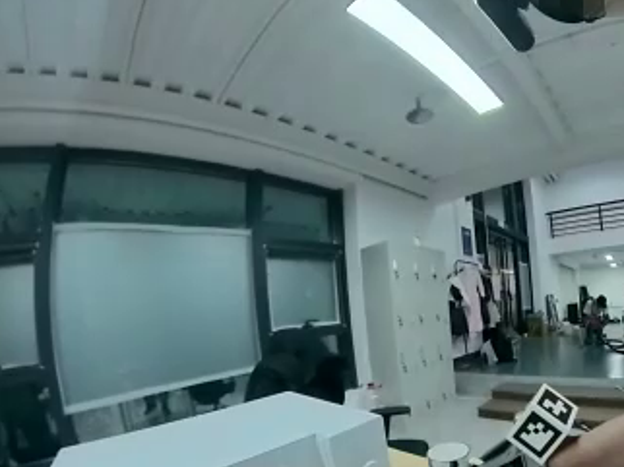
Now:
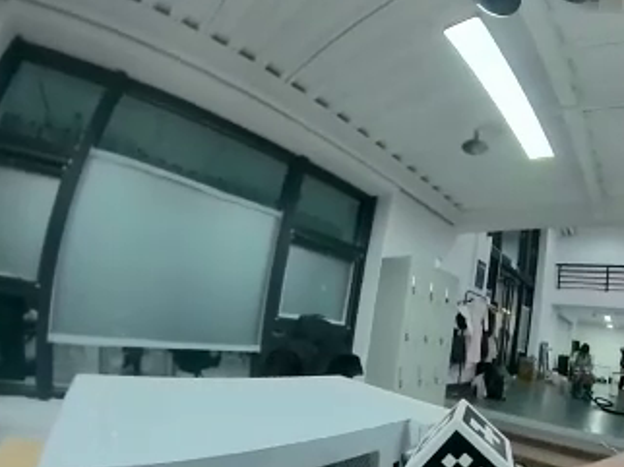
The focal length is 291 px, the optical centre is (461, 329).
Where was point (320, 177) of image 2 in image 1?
[280, 185]
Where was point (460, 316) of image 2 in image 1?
[453, 288]
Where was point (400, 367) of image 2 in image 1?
[401, 352]
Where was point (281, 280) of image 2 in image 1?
[266, 295]
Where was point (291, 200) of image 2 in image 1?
[257, 215]
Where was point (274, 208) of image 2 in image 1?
[242, 228]
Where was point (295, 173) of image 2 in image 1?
[254, 188]
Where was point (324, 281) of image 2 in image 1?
[308, 287]
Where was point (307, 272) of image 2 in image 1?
[289, 281]
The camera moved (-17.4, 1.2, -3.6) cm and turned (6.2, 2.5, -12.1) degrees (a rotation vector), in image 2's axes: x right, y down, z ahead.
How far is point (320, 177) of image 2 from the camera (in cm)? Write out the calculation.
In image 1: (280, 185)
Lens distortion: too large to triangulate
Depth by eye ≈ 261.5 cm
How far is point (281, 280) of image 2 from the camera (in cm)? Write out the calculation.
In image 1: (266, 295)
Lens distortion: too large to triangulate
Depth by eye ≈ 236.9 cm
